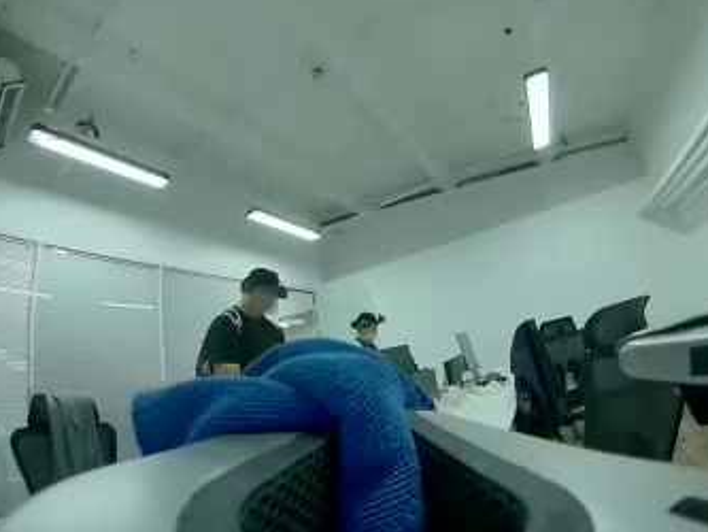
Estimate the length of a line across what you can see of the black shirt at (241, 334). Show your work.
True span ≈ 36.6 cm
Edge pixels: (208, 358), (262, 319)
Span in the image = √((262 - 208)² + (358 - 319)²) = 67 px
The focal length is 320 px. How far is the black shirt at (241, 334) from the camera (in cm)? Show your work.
Distance from the camera = focal length × true span / span in the image = 320 × 36.6 / 67 = 174.8 cm
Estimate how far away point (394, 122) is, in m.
3.131
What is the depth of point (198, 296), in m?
3.264
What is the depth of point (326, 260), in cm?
545.9
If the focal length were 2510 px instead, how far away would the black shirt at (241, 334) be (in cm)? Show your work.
Distance from the camera = focal length × true span / span in the image = 2510 × 36.6 / 67 = 1371.1 cm
